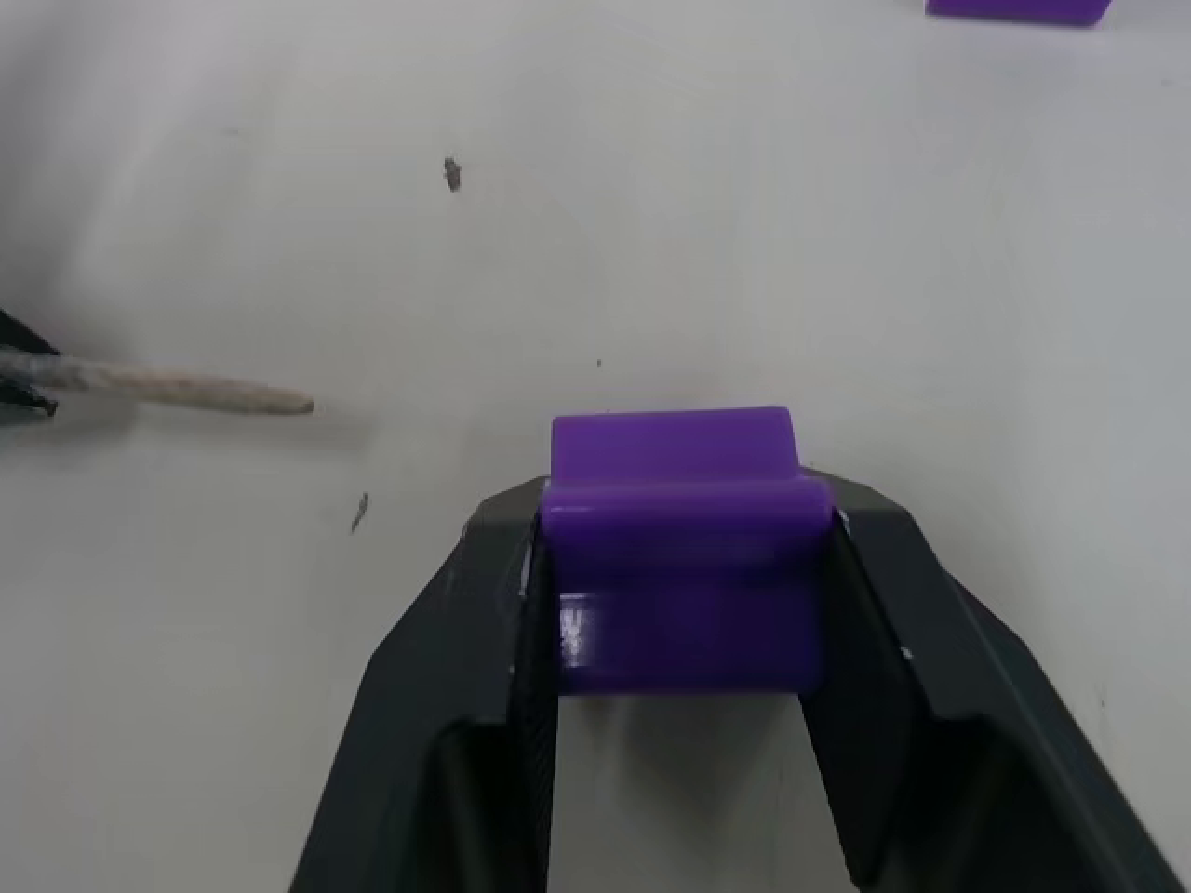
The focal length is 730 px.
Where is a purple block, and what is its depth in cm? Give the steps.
Location: (683, 519)
Endpoints: (686, 414), (689, 691)
Span in the image = sqrt((689 - 686)**2 + (691 - 414)**2) = 277 px
Real span ~ 3.1 cm
Depth = focal length * real span / span in the image = 730 * 3.1 / 277 = 8.2 cm
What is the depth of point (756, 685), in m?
0.076
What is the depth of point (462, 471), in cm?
11.2
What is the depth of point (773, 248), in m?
0.121
